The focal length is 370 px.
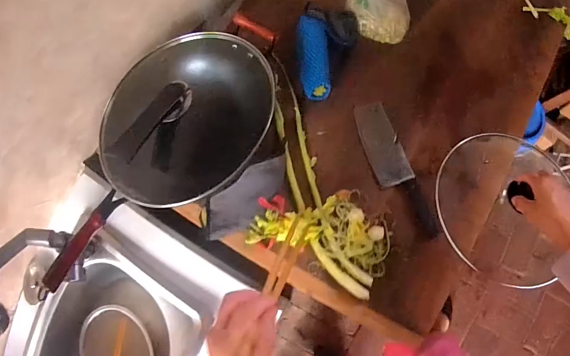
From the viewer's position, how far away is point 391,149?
2.158 feet

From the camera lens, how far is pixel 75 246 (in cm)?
55.4

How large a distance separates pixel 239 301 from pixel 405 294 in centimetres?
37.2

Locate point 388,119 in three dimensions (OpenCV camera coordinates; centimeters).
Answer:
(19.0, -11.4, 68.5)

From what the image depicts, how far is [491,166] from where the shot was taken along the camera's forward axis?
63.1 cm

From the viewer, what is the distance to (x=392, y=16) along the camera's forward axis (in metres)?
0.712

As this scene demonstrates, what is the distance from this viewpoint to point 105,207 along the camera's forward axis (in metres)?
0.577

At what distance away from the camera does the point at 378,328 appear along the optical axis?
1.858ft

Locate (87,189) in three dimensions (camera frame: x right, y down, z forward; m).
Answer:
(-0.409, 0.003, 0.685)

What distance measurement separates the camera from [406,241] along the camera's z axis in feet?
2.003

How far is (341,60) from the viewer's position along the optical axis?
0.742 metres

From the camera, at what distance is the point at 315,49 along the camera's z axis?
696mm

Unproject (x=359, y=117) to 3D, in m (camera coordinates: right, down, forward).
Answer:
(0.136, -0.116, 0.693)
